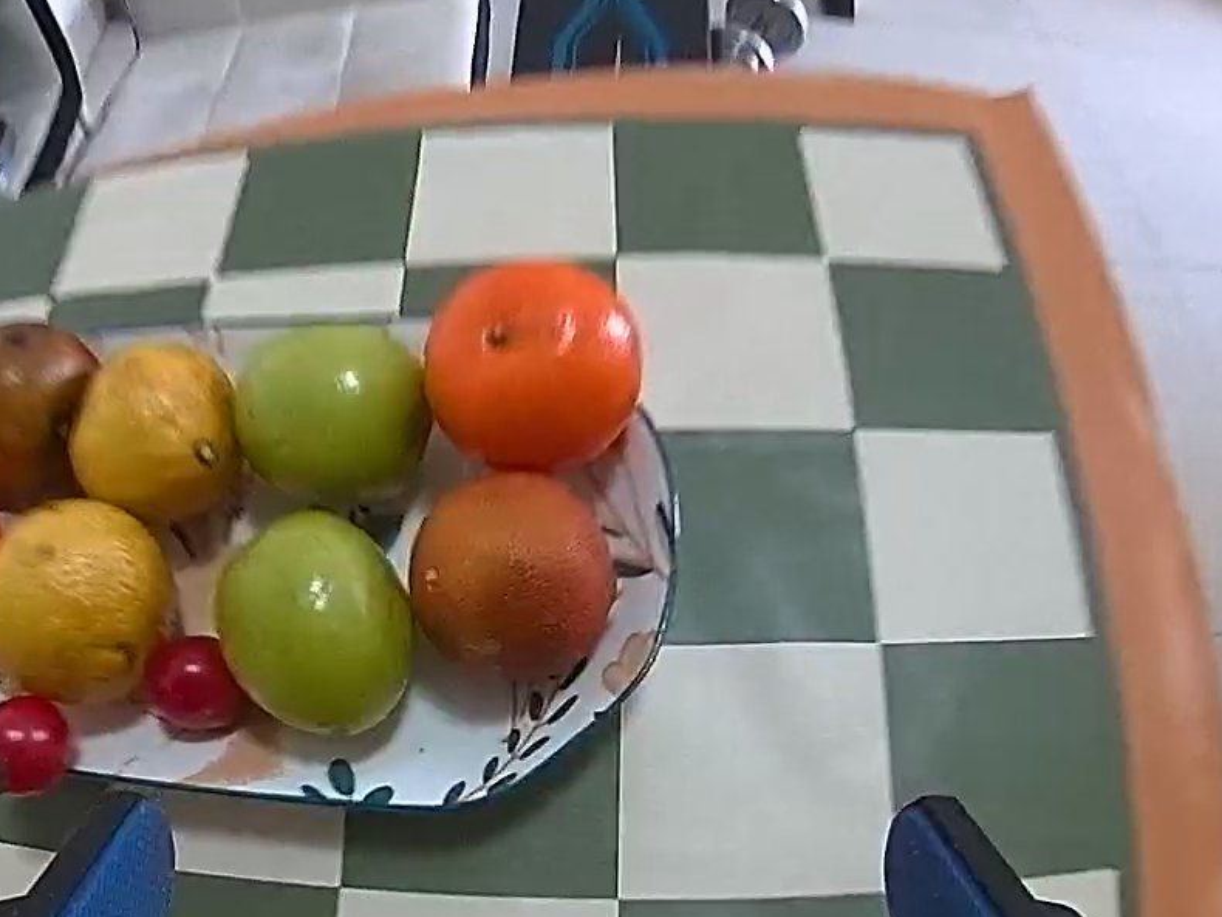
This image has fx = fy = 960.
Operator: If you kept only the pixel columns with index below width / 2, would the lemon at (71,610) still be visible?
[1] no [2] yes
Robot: [2] yes
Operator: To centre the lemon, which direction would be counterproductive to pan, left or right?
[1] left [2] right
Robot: [2] right
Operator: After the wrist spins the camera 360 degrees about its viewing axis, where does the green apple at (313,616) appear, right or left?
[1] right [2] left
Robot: [2] left
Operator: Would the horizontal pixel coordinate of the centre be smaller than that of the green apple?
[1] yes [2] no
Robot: [2] no
